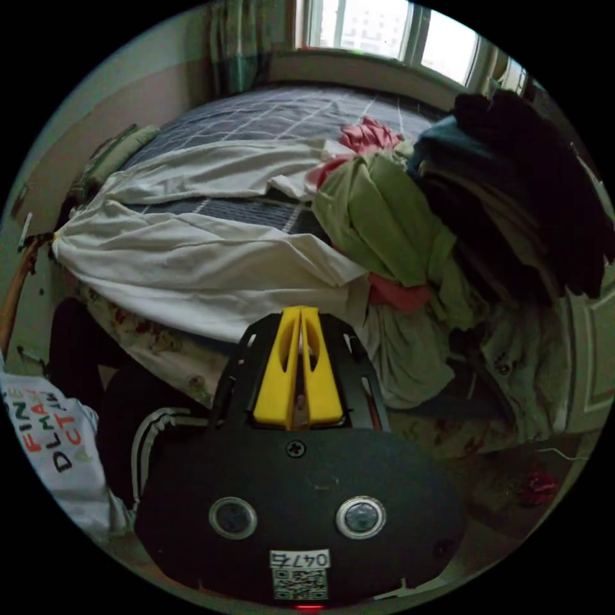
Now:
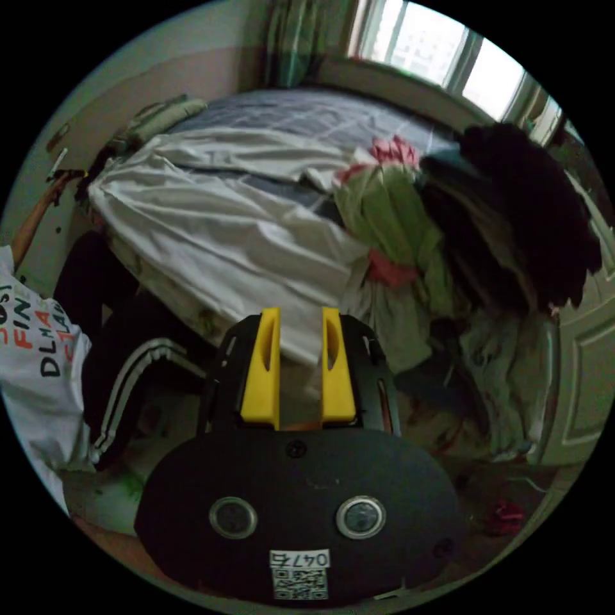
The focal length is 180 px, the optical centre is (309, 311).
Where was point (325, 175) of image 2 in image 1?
[296, 179]
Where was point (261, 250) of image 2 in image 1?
[238, 296]
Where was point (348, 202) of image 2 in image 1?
[330, 213]
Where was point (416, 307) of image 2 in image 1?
[432, 326]
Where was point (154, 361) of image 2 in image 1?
[161, 431]
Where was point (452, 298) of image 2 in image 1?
[471, 307]
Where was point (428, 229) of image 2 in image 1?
[438, 233]
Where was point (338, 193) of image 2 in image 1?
[316, 202]
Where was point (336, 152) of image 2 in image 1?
[302, 149]
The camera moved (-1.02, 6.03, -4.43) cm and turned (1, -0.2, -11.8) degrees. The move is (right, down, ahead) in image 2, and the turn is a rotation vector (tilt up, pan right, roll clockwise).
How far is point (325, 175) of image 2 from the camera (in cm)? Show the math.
In image 1: (296, 179)
Lens distortion: too large to triangulate
Depth ~ 33.6 cm
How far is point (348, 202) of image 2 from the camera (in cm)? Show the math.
In image 1: (330, 213)
Lens distortion: too large to triangulate
Depth ~ 24.6 cm
